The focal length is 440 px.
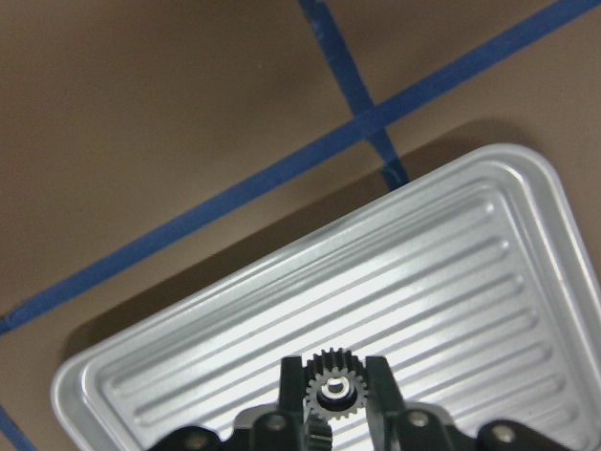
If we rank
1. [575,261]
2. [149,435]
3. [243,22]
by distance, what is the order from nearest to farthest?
[243,22] → [575,261] → [149,435]

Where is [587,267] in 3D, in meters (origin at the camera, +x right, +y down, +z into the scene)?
(0.131, 0.019, 0.202)

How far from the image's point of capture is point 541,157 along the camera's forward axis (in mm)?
191

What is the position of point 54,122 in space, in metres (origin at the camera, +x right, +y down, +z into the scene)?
(-0.106, -0.045, 0.192)

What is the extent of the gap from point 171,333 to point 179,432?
116mm

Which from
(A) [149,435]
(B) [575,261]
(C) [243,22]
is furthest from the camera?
(A) [149,435]

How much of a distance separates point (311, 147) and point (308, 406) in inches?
4.27

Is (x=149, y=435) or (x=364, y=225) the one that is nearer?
(x=364, y=225)

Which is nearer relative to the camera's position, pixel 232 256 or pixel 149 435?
pixel 232 256

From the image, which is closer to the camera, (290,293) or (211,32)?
(211,32)

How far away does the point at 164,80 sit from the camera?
18.8cm

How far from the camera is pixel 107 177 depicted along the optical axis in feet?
0.651

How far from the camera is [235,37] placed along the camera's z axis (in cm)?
18.3

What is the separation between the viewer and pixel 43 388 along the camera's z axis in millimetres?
226

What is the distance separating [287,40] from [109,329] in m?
0.158

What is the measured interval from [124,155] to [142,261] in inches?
1.95

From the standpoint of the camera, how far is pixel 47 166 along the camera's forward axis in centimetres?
19.7

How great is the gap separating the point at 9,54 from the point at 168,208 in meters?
0.091

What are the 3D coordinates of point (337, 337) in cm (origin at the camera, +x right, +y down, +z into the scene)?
(1.8, 5.5, 21.6)

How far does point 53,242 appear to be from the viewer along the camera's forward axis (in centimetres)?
20.6

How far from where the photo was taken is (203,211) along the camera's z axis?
0.202 m

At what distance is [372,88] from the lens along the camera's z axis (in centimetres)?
18.8

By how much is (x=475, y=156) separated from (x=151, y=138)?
0.460 feet
